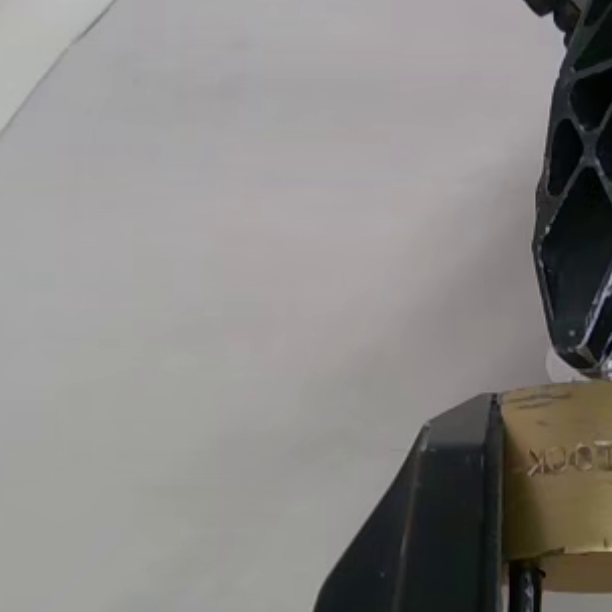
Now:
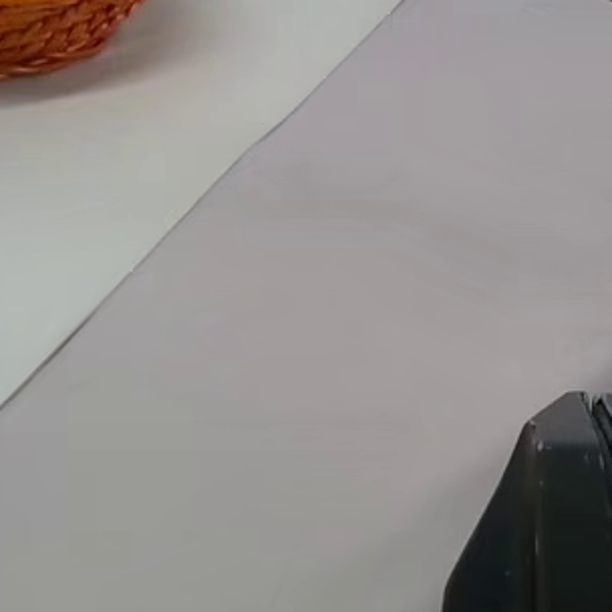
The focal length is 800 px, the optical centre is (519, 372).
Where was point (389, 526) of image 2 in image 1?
[265, 425]
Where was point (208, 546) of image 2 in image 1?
[65, 485]
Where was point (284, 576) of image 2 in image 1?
[152, 500]
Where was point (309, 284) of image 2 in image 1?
[157, 186]
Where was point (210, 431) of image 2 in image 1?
[58, 364]
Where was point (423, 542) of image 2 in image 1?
[304, 434]
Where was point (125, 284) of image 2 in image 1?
out of view
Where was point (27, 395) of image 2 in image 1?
out of view
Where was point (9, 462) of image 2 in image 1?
out of view
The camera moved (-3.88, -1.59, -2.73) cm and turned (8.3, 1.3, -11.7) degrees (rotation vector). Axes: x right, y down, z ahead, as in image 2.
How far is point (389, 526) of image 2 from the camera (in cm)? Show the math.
Match in image 1: (265, 425)
Lens distortion: small
With the camera's turn undone = (265, 425) rotated by (-8.3, -1.3, 11.7) degrees = (223, 487)
Disparity in x = 223 - 389 = -166 px
Pixels from centre = 223 - 519 = -296 px
Depth = (focal length * move right - pixels from centre * move ahead) / disparity = (800 * (-3.88) - (-296) * (-2.73)) / (-166) = (-3104 - 808.08) / (-166) = -3912.08 / (-166) = 23.6 cm
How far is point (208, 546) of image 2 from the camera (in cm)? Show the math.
Match in image 1: (65, 485)
Lens distortion: too large to triangulate
Depth: about 21.7 cm
